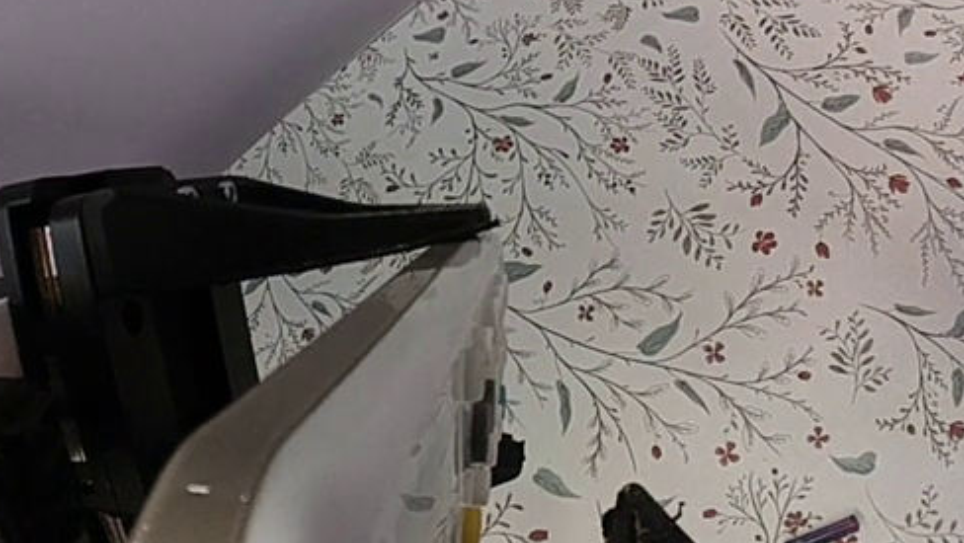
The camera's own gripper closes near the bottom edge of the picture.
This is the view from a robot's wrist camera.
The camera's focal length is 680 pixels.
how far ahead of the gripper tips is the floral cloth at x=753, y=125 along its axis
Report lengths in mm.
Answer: 349 mm.
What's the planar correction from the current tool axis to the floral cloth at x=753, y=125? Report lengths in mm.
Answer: Right 226 mm, down 68 mm.
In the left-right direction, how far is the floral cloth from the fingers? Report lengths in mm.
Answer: Right 226 mm.
